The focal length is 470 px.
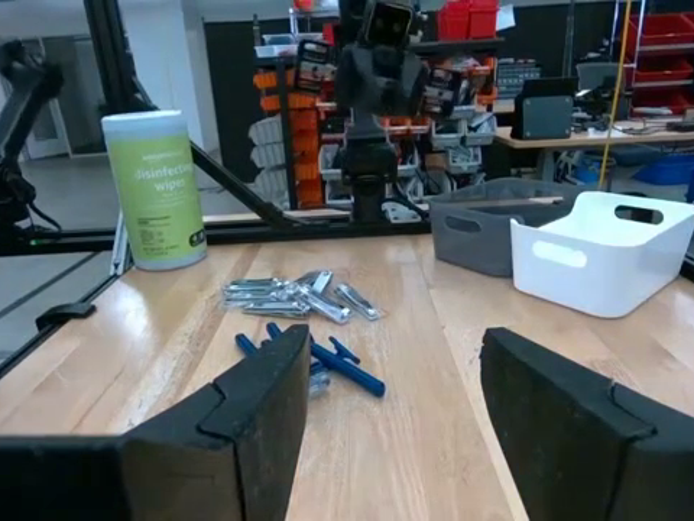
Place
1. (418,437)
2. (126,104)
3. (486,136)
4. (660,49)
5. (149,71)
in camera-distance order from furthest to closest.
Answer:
1. (149,71)
2. (660,49)
3. (486,136)
4. (126,104)
5. (418,437)

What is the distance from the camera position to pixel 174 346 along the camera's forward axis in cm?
46.7

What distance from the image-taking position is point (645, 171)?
3381mm

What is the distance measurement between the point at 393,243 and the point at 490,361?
621mm

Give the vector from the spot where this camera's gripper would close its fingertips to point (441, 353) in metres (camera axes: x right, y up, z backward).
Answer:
(0.076, -0.067, -0.321)

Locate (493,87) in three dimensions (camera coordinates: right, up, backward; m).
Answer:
(0.678, 0.799, -2.158)

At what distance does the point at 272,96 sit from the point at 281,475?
2.59 m

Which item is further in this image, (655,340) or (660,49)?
(660,49)

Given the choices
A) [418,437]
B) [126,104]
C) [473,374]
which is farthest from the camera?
[126,104]

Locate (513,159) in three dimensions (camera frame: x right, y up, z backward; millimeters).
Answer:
(909, 547, -2545)

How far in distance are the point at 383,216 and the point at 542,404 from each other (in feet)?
2.30

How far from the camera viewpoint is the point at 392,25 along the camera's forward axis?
1.634 ft

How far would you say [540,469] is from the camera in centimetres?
7.7

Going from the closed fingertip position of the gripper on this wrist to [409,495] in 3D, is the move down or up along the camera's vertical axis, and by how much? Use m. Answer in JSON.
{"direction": "down", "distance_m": 0.127}

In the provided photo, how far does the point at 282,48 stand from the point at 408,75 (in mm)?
2243

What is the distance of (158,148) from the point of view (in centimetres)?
60.1

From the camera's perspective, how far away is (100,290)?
60.0 cm

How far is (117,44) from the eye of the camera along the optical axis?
0.63 meters

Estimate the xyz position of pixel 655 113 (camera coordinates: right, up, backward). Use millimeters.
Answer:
(1906, 907, -2865)

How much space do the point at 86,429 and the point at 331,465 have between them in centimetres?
19.5

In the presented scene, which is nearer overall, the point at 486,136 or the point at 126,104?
the point at 126,104

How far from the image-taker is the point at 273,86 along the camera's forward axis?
2462 millimetres

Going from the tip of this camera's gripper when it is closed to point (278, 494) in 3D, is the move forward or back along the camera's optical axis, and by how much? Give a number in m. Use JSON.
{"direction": "back", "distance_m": 0.030}

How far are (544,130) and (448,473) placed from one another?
2103mm

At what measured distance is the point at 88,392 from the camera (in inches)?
15.69

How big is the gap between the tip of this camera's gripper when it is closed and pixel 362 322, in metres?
0.39
